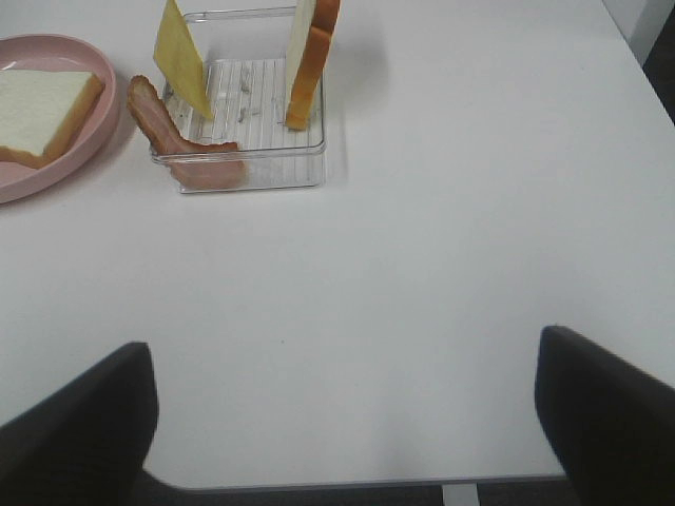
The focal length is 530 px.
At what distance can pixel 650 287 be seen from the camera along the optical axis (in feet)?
1.218

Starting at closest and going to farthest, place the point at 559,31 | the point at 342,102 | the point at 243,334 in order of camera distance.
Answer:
1. the point at 243,334
2. the point at 342,102
3. the point at 559,31

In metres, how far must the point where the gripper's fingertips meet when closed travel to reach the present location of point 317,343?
0.241

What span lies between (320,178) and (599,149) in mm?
236

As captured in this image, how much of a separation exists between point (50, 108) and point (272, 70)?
0.668 ft

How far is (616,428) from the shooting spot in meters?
0.091

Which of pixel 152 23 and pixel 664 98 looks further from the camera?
pixel 152 23

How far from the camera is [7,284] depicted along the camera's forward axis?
395 mm

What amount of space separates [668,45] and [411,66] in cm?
26.4

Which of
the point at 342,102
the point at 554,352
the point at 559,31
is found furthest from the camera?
the point at 559,31

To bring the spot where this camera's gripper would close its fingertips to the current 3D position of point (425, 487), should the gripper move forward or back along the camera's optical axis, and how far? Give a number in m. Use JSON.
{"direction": "forward", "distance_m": 0.186}

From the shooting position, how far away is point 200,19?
0.509 meters

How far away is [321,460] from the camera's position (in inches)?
12.40

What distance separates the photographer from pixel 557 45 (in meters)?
0.527

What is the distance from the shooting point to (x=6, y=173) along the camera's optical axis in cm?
45.0

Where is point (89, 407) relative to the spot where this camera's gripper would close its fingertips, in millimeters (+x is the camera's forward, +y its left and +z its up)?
(-30, 42, 2)

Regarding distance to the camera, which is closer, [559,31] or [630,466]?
[630,466]

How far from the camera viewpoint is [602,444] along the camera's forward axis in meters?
0.095

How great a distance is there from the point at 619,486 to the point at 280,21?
498 mm

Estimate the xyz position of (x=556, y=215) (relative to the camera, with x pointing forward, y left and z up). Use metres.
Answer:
(0.409, -0.169, 0.014)

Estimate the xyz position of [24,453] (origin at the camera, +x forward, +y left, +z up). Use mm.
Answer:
(75, 44, -31)

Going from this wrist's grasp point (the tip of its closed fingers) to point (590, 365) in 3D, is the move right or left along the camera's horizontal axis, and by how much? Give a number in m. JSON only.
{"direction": "right", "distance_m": 0.046}

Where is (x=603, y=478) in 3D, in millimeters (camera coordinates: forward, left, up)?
(95, -48, -44)

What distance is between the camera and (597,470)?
97 millimetres

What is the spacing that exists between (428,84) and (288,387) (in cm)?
31.4

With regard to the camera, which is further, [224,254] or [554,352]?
[224,254]

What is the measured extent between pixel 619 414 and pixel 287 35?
0.497 meters
